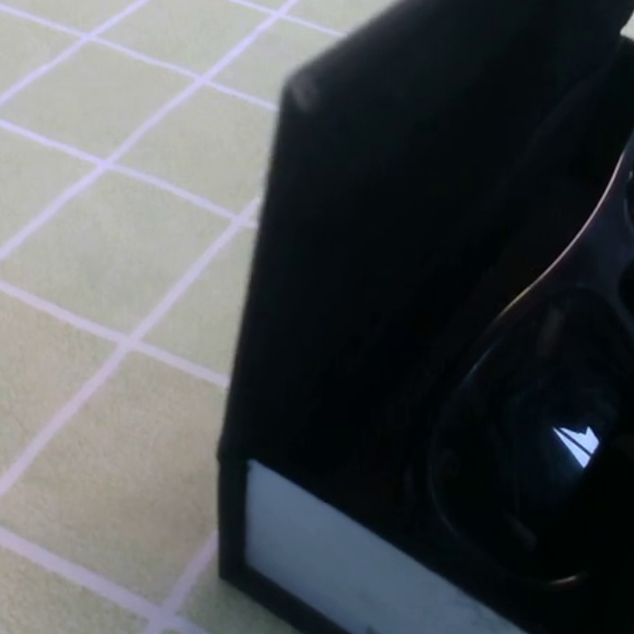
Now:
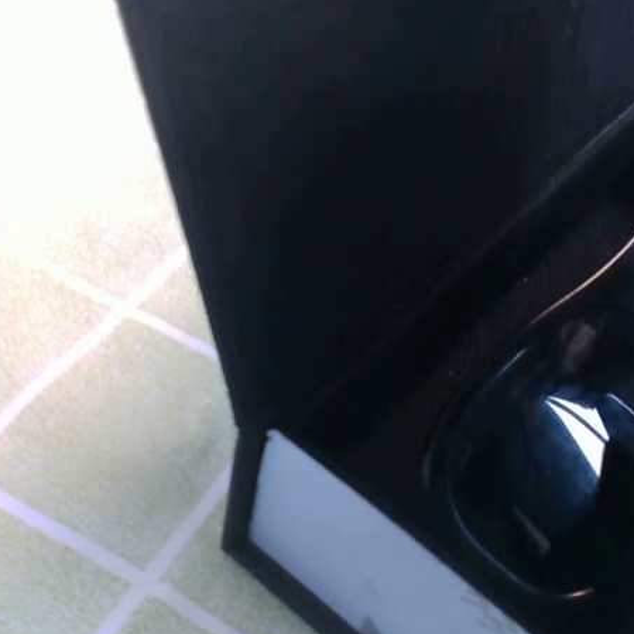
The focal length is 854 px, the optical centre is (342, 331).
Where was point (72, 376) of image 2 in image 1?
[82, 417]
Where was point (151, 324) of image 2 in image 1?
[156, 357]
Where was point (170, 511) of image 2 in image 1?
[183, 544]
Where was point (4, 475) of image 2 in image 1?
[21, 521]
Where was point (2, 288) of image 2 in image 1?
[9, 336]
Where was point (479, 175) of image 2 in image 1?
[460, 185]
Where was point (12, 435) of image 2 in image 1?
[26, 481]
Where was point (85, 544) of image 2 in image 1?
[102, 583]
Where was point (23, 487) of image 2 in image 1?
[39, 532]
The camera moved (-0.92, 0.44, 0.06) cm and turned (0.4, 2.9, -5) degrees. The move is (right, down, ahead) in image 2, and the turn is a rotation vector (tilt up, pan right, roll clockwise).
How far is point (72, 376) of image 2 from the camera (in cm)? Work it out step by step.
Match in image 1: (82, 417)
Lens distortion: small
Corrected for the turn = (82, 417) rotated by (-0.4, -2.9, 5) degrees = (27, 399)
Parallax in x = 27 - 72 = -45 px
Pixels from centre = 27 - 342 = -315 px
Depth = (focal length * move right - pixels from centre * move ahead) / parallax = (854 * (-0.92) - (-315) * 0.06) / (-45) = (-785.68 - (-18.9)) / (-45) = -766.78 / (-45) = 17.0 cm
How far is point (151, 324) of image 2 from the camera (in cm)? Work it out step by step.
Match in image 1: (156, 357)
Lens distortion: small
Corrected for the turn = (156, 357) rotated by (-0.4, -2.9, 5) degrees = (108, 345)
Parallax in x = 108 - 151 = -43 px
Pixels from centre = 108 - 342 = -234 px
Depth = (focal length * move right - pixels from centre * move ahead) / parallax = (854 * (-0.92) - (-234) * 0.06) / (-43) = (-785.68 - (-14.04)) / (-43) = -771.64 / (-43) = 17.9 cm
